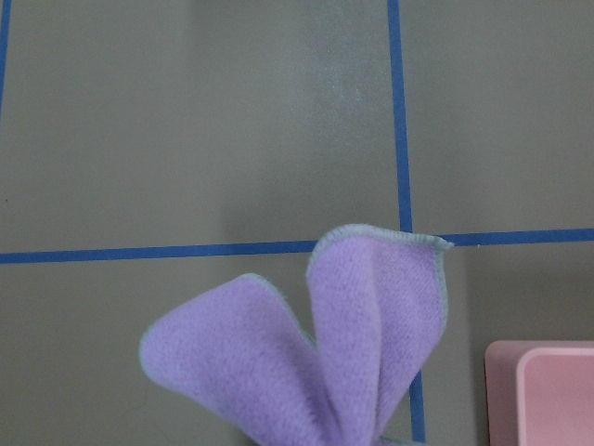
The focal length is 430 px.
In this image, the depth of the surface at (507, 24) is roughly 14.7 in.
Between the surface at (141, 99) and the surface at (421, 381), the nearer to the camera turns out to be the surface at (421, 381).
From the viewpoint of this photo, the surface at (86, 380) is 15.1 in away.
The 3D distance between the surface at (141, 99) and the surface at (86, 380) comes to 10.4 in.
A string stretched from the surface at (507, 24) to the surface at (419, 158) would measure 5.6 in.
